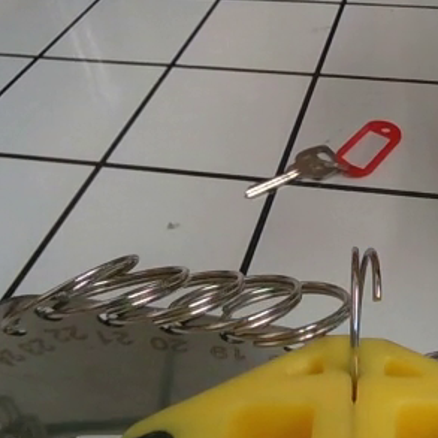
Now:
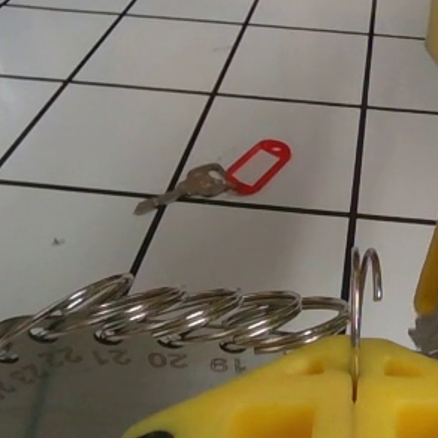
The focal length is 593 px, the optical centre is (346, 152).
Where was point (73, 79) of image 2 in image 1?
[177, 63]
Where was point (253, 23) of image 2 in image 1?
[351, 1]
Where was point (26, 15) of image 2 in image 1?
[127, 2]
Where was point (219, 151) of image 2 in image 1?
[326, 133]
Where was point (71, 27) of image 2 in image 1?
[170, 12]
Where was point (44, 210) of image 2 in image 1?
[157, 193]
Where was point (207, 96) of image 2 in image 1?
[310, 77]
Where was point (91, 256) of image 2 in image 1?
[206, 240]
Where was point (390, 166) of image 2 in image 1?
out of view
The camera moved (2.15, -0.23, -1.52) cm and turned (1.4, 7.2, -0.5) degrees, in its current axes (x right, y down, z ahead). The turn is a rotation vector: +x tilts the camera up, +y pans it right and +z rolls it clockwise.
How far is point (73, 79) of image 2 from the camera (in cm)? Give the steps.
Same point in image 1: (177, 63)
Lens distortion: small
With the camera's turn undone = (177, 63) rotated by (-1.4, -7.2, 0.5) degrees = (95, 72)
Shift in x = 95 - 73 = 22 px
Pixels from centre = 95 - 346 = -251 px
Depth = (focal length · move right - pixels from centre · move ahead) / shift = (593 · 2.15 - (-251) · (-1.52)) / 22 = (1274.95 - 381.52) / 22 = 893.43 / 22 = 40.6 cm
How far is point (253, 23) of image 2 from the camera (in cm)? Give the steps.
Same point in image 1: (351, 1)
Lens distortion: small
With the camera's turn undone = (351, 1) rotated by (-1.4, -7.2, 0.5) degrees = (278, 15)
Shift in x = 278 - 253 = 25 px
Pixels from centre = 278 - 346 = -68 px
Depth = (focal length · move right - pixels from centre · move ahead) / shift = (593 · 2.15 - (-68) · (-1.52)) / 25 = (1274.95 - 103.36) / 25 = 1171.59 / 25 = 46.9 cm
